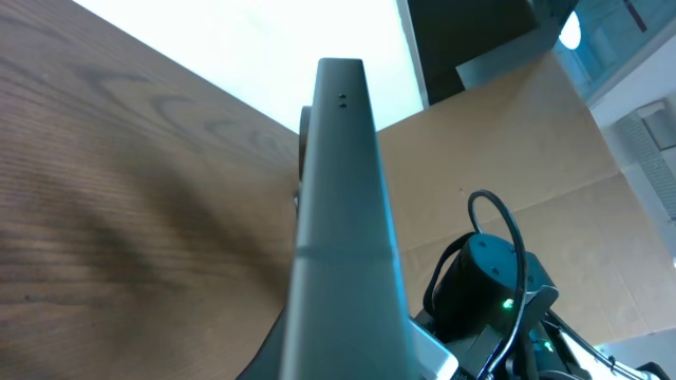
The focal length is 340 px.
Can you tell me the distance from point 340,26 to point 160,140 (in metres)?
0.37

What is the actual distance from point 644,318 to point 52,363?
117.5cm

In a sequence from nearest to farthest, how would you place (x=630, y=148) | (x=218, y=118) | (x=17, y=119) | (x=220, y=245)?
(x=17, y=119) < (x=220, y=245) < (x=218, y=118) < (x=630, y=148)

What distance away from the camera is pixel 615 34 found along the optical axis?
258.4cm

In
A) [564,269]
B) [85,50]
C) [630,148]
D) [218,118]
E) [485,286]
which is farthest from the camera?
[630,148]

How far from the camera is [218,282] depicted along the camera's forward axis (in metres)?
0.44

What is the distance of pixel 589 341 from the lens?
0.89 meters

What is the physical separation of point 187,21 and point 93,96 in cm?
18.7

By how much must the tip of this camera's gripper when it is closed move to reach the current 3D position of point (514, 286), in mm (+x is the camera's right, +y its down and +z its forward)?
(118, 31, 135)

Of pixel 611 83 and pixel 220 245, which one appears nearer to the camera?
pixel 220 245

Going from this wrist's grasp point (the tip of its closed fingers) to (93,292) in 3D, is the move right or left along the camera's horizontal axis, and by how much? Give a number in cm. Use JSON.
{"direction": "left", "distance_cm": 21.1}

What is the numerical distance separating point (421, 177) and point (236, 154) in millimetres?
655

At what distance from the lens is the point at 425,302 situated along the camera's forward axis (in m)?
0.28

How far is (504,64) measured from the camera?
106.2 cm

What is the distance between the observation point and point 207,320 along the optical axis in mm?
399

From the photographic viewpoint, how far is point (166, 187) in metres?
0.42

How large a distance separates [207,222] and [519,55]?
1.04m

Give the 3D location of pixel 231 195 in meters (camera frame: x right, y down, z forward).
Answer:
(-0.175, 0.009, 0.552)

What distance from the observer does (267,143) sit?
77.1cm

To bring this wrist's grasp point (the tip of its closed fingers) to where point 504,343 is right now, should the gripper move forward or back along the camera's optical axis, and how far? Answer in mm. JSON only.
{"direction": "forward", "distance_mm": 143}

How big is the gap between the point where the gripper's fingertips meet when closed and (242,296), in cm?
42.0

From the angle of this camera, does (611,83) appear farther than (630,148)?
No

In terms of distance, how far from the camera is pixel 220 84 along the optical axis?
65.5 cm

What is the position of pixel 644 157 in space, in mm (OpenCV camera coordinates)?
(2401, -258, 2681)

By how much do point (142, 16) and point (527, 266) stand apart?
53.3 centimetres

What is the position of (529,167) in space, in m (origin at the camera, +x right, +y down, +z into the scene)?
(0.548, -0.067, 0.990)
